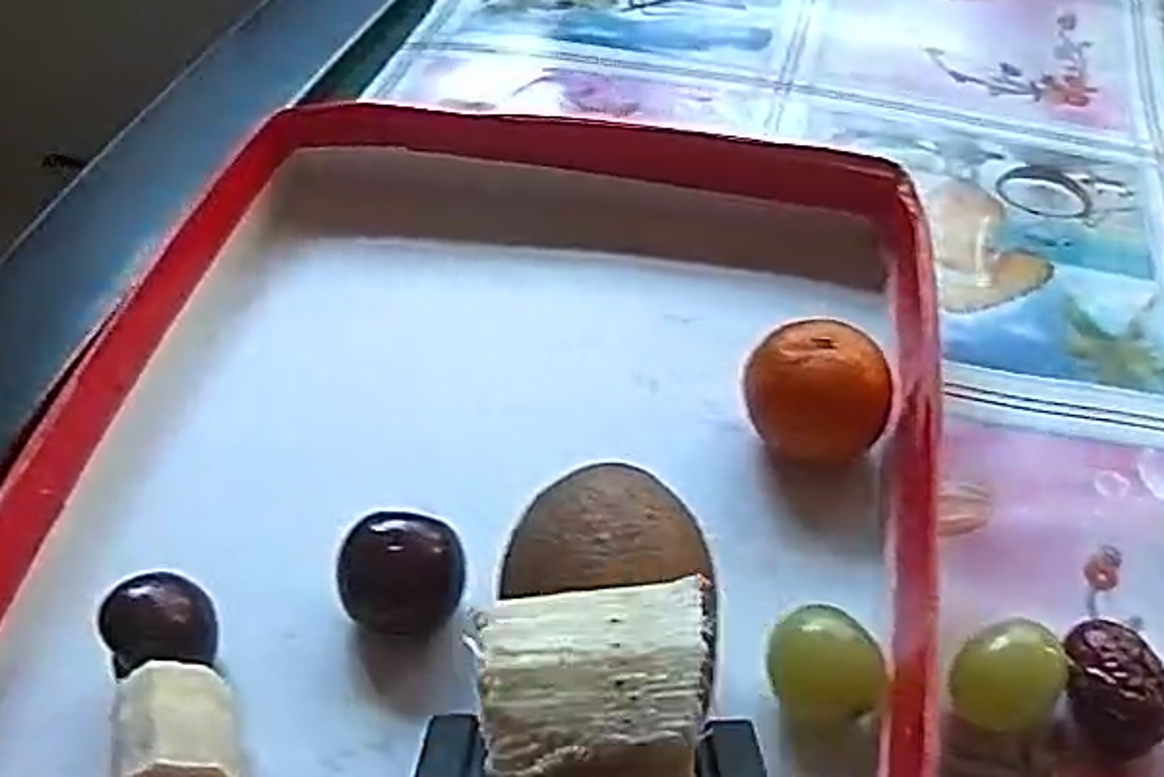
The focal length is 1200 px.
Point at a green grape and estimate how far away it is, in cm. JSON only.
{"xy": [824, 669], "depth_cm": 22.3}
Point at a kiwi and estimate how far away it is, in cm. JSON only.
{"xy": [609, 520], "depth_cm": 21.5}
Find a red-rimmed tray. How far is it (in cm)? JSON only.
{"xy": [405, 301], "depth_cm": 32.7}
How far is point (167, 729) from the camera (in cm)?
20.3
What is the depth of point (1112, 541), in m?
0.268
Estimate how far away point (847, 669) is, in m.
0.223
